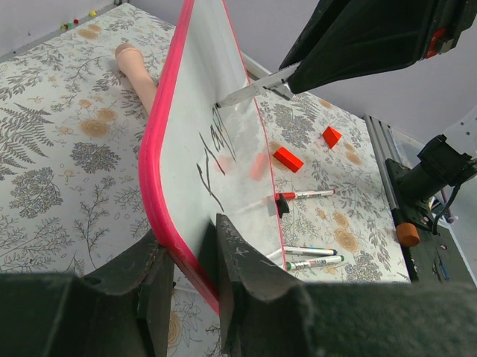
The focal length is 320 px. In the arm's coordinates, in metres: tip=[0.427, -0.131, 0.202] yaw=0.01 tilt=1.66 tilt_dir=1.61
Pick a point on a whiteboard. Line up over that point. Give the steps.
Whiteboard: pixel (206, 176)
Where the gripper would land: (193, 222)
Gap right in the picture ≈ 0.003 m
Gap up in the picture ≈ 0.021 m
Picture right, in the arm's axes = (cos(yaw), sin(yaw)) = (cos(0.01), sin(0.01)) = (1.000, 0.010)
Picture up, in the arm's axes = (-sin(yaw), cos(yaw)) = (-0.010, 1.000)
Move = gap right * picture right + gap up * picture up = 0.003 * (1.000, 0.010) + 0.021 * (-0.010, 1.000) = (0.003, 0.021) m
Goal = tip + move = (0.427, -0.131) + (0.003, 0.021) = (0.430, -0.110) m
Length of the move = sqrt(0.003^2 + 0.021^2) = 0.021 m
Lined up before moving (within 0.02 m)? 0.021 >= 0.02, so no
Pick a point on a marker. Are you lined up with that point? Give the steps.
Marker: pixel (318, 262)
Where the gripper would land: (193, 222)
Gap right in the picture ≈ 0.237 m
Gap up in the picture ≈ 0.136 m, ignoring height (the point only appears below the landing spot because of the viewpoint)
Picture right, in the arm's axes = (cos(yaw), sin(yaw)) = (cos(0.01), sin(0.01)) = (1.000, 0.010)
Picture up, in the arm's axes = (-sin(yaw), cos(yaw)) = (-0.010, 1.000)
Move = gap right * picture right + gap up * picture up = 0.237 * (1.000, 0.010) + 0.136 * (-0.010, 1.000) = (0.236, 0.138) m
Goal = tip + move = (0.427, -0.131) + (0.236, 0.138) = (0.663, 0.007) m
Length of the move = sqrt(0.236^2 + 0.138^2) = 0.273 m
Lined up (within 0.02 m)? 0.273 >= 0.02, so no
